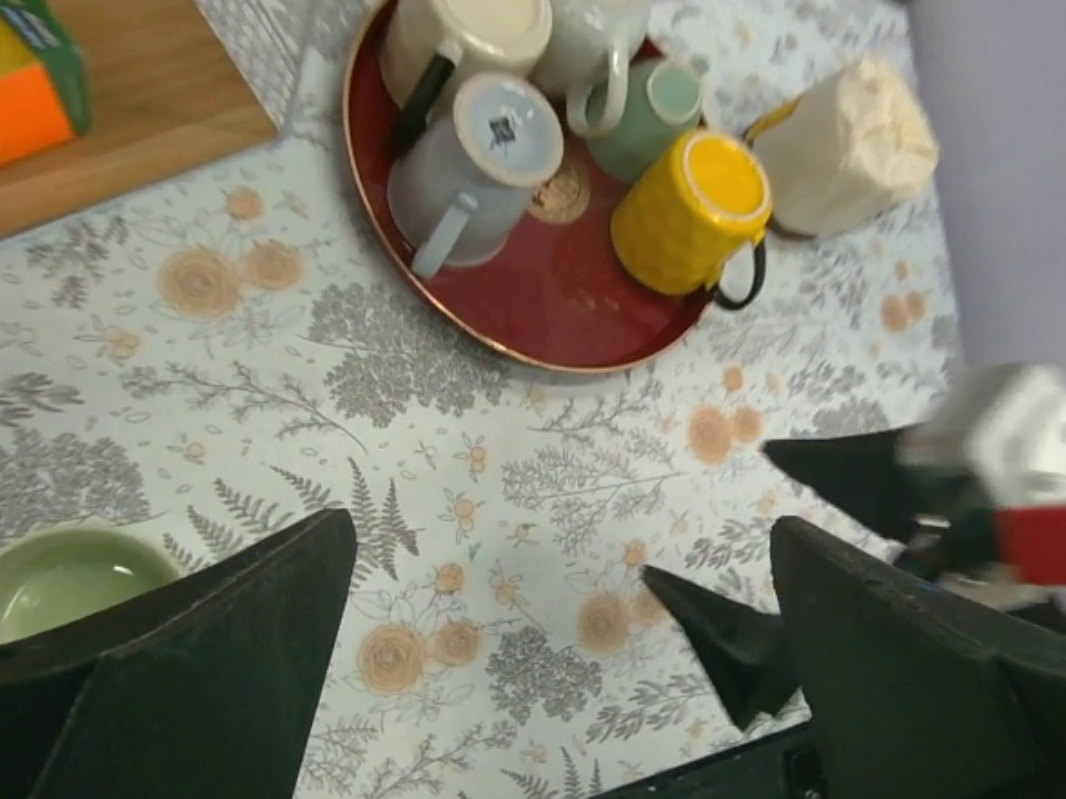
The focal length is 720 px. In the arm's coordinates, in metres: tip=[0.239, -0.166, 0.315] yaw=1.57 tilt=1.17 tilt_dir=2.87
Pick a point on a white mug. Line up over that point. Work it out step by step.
White mug: pixel (600, 35)
Where the gripper would land: (286, 569)
Offset right in the image ≈ 0.146 m
Offset up in the image ≈ 0.342 m
Image right, in the arm's axes = (cos(yaw), sin(yaw)) = (cos(1.57), sin(1.57)) = (0.001, 1.000)
Image up, in the arm's axes = (-sin(yaw), cos(yaw)) = (-1.000, 0.001)
Move = offset right × image right + offset up × image up = 0.146 × (0.001, 1.000) + 0.342 × (-1.000, 0.001) = (-0.342, 0.146) m
Target = tip + move = (0.239, -0.166) + (-0.342, 0.146) = (-0.103, -0.020) m
Distance to move = √((-0.342)² + 0.146²) = 0.372 m
Lined up before the move (within 0.02 m)? 0.372 ≥ 0.02, so no
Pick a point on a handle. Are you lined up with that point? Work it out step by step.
Handle: pixel (433, 253)
Where the gripper would land: (286, 569)
Offset right in the image ≈ 0.056 m
Offset up in the image ≈ 0.181 m
Image right, in the arm's axes = (cos(yaw), sin(yaw)) = (cos(1.57), sin(1.57)) = (0.001, 1.000)
Image up, in the arm's axes = (-sin(yaw), cos(yaw)) = (-1.000, 0.001)
Move = offset right × image right + offset up × image up = 0.056 × (0.001, 1.000) + 0.181 × (-1.000, 0.001) = (-0.181, 0.056) m
Target = tip + move = (0.239, -0.166) + (-0.181, 0.056) = (0.058, -0.110) m
Distance to move = √((-0.181)² + 0.056²) = 0.189 m
Lined up (within 0.02 m)? 0.189 ≥ 0.02, so no
